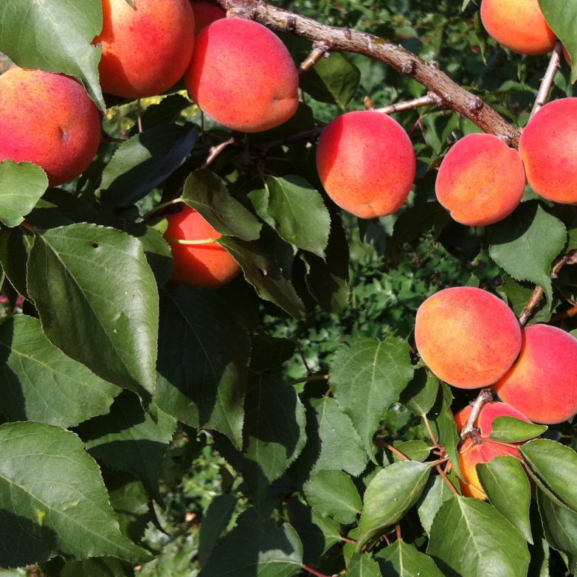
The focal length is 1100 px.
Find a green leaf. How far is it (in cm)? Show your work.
Position in the image: (97, 302)
Edges: (58, 229), (149, 397)
Size in the image = √((149 − 58)² + (397 − 229)²) = 191 px
True size ≈ 6.9 cm
Depth = focal length × true size / size in the image = 1100 × 6.9 / 191 = 39.7 cm
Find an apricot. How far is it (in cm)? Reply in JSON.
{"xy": [144, 33], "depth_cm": 41.3}
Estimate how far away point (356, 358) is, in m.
0.498
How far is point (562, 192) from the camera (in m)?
0.490
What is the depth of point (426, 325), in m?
0.521
